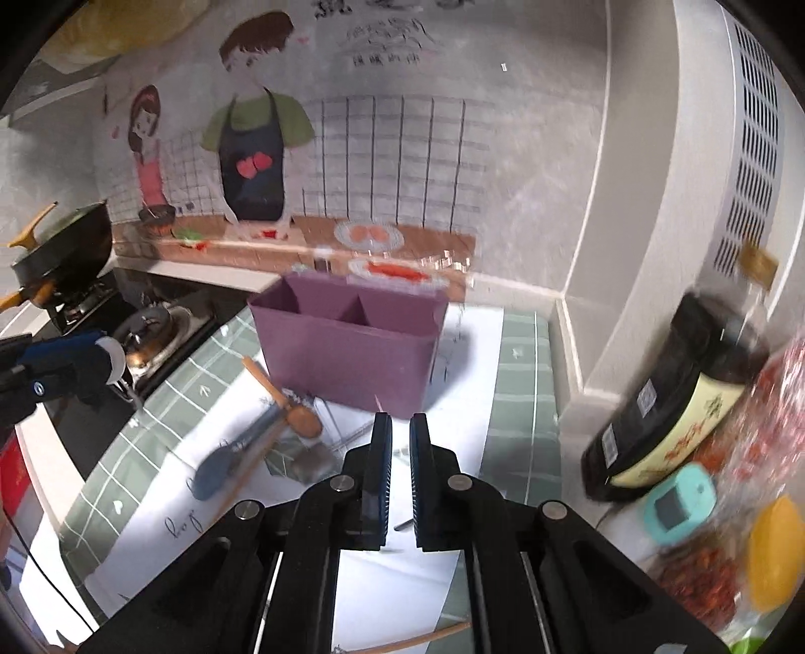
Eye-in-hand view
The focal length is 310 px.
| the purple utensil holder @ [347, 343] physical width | 0.126 metres |
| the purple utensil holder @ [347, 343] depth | 0.266 metres |
